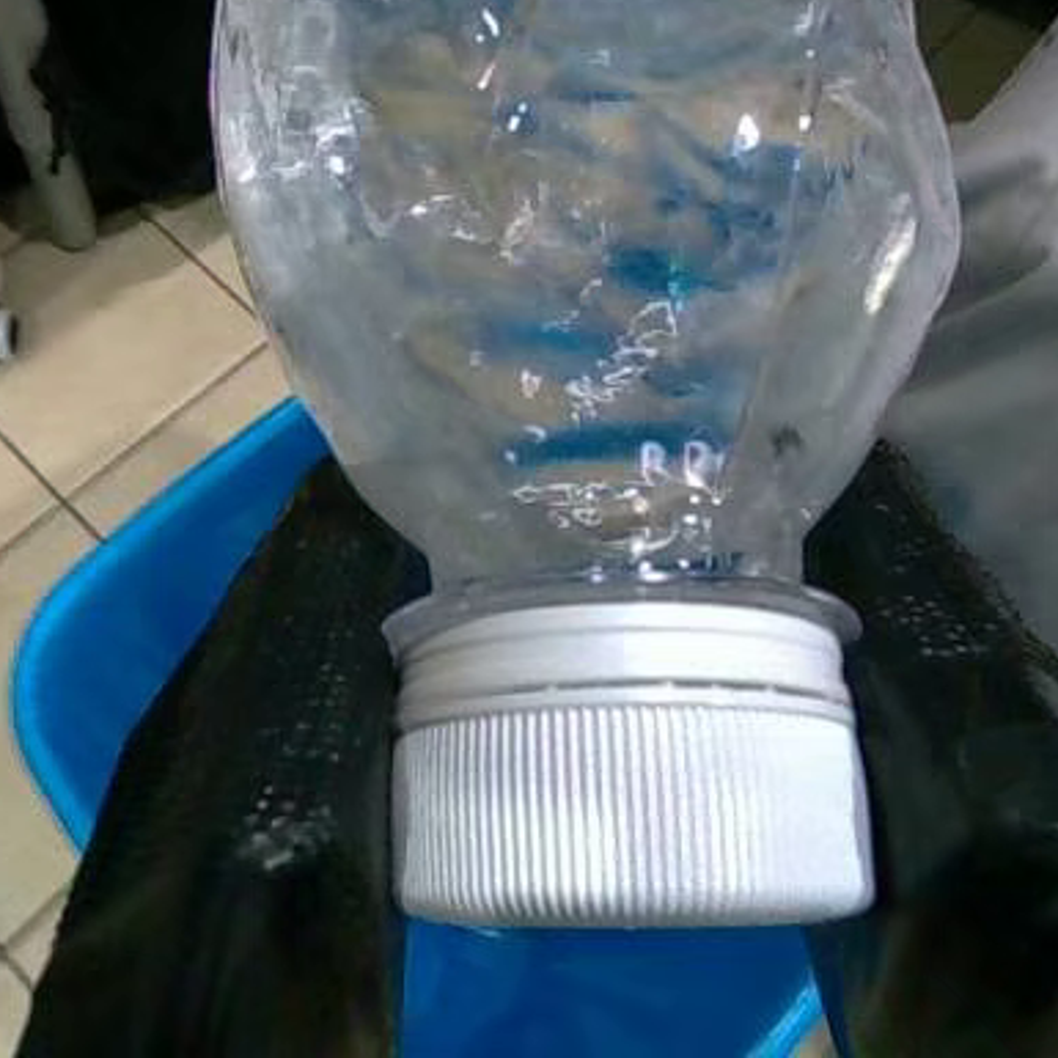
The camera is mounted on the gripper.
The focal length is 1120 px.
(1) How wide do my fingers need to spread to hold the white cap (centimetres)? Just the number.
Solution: 1.6
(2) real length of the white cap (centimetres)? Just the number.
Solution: 2.6
